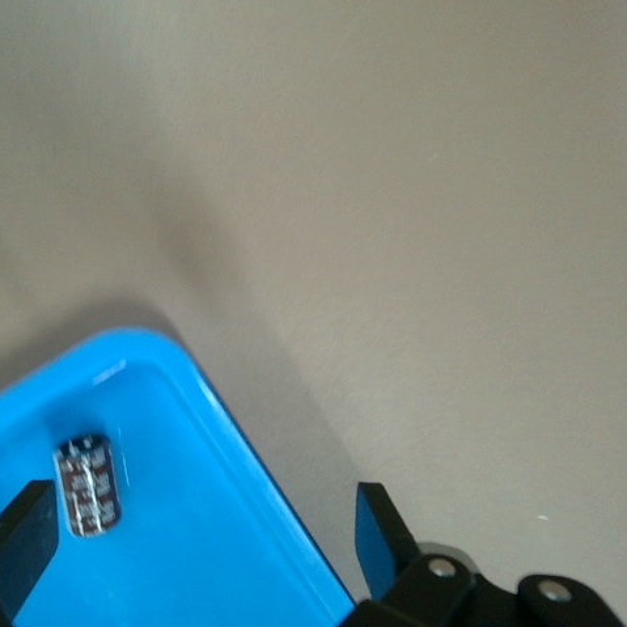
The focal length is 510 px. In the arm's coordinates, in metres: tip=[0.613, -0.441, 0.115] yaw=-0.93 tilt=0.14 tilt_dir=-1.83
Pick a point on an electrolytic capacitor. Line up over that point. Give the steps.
Electrolytic capacitor: at (84, 457)
Where the gripper would land: (201, 409)
Error right in the image ≈ -0.060 m
Error up in the image ≈ -0.024 m
Image right, in the arm's axes = (cos(yaw), sin(yaw)) = (cos(-0.93), sin(-0.93)) = (0.598, -0.802)
Image up, in the arm's axes = (-sin(yaw), cos(yaw)) = (0.802, 0.598)
Move = error right * image right + error up * image up = -0.060 * (0.598, -0.802) + (-0.024) * (0.802, 0.598) = (-0.055, 0.034) m
New position = tip + move = (0.613, -0.441) + (-0.055, 0.034) = (0.558, -0.407) m
Length of the move = sqrt((-0.055)^2 + 0.034^2) = 0.065 m
Already lined up (within 0.02 m)? 0.065 >= 0.02, so no
